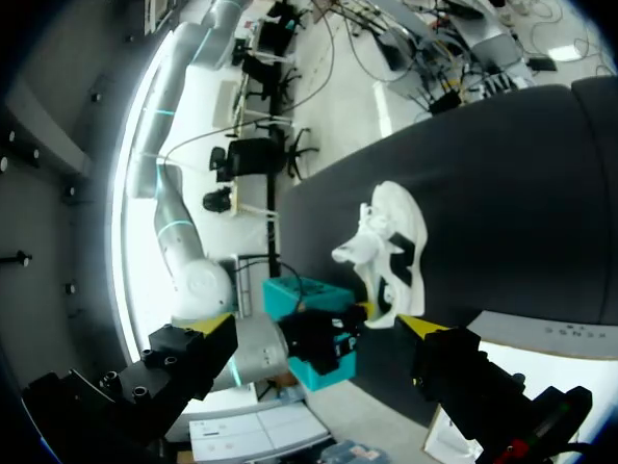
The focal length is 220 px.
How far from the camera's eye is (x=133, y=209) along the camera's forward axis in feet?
8.13

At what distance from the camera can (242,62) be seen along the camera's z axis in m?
2.20

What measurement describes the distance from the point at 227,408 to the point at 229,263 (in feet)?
7.45

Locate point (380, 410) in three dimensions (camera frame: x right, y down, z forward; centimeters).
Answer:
(61.3, 157.8, 138.9)

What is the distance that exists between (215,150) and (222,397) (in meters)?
3.53

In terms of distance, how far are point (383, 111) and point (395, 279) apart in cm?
149.9

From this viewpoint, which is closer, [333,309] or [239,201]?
[333,309]

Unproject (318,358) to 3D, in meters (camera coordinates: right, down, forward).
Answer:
(0.014, 0.193, 0.295)

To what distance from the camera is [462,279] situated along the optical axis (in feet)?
1.02

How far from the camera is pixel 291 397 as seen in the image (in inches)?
102.58

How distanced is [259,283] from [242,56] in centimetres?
338.6

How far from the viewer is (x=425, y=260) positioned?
387mm

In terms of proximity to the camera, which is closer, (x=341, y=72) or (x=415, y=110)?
(x=415, y=110)

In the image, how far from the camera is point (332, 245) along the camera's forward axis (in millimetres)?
685

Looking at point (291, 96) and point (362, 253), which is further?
point (291, 96)

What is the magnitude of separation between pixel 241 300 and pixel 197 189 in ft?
5.71

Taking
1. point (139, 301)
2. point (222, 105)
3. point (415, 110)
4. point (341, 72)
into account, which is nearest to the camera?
point (415, 110)

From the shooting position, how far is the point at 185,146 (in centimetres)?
285.7

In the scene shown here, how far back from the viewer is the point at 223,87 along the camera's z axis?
10.139 feet

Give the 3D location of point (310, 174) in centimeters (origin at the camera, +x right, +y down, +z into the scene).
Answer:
(1.5, -65.3, 242.8)

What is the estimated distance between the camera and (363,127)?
1620 millimetres

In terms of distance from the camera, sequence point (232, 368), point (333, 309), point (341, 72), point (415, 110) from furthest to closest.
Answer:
point (341, 72), point (415, 110), point (333, 309), point (232, 368)

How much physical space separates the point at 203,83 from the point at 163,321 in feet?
13.16
